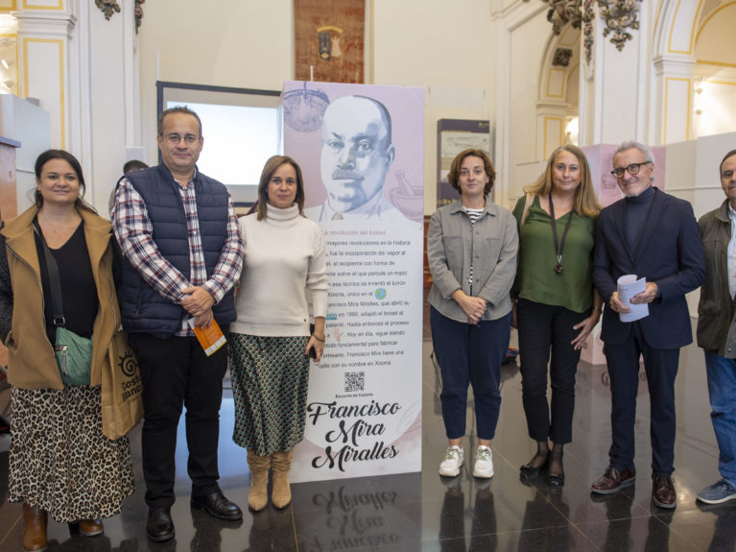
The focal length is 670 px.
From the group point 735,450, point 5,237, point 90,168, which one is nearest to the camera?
point 5,237

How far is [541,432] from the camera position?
124 inches

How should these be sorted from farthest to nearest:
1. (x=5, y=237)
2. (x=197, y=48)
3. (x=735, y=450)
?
(x=197, y=48) → (x=735, y=450) → (x=5, y=237)

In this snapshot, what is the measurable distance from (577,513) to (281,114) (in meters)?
2.19

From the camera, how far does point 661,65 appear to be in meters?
8.14

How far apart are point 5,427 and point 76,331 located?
4.02 ft

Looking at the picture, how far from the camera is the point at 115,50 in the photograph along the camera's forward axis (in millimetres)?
8204

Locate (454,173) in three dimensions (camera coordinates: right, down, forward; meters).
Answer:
(0.38, -0.45, 2.98)

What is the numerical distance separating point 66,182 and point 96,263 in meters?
0.30

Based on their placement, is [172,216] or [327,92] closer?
[172,216]

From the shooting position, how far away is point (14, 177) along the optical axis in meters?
5.52

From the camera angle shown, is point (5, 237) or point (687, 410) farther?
point (687, 410)

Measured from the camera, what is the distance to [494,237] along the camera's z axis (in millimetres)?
2926

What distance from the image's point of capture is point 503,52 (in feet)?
43.2

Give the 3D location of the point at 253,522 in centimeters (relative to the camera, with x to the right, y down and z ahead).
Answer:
(-46, 100, 275)

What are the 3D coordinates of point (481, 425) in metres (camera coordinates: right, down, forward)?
(0.54, 0.71, 3.16)

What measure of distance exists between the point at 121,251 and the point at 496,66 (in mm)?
12091

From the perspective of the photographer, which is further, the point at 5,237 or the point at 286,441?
the point at 286,441

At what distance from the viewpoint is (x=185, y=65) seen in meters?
12.2

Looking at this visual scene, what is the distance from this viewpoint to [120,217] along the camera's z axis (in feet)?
7.90

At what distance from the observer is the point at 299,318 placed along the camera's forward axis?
9.08ft

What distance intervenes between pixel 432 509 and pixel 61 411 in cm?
151

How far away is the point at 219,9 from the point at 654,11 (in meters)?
7.61
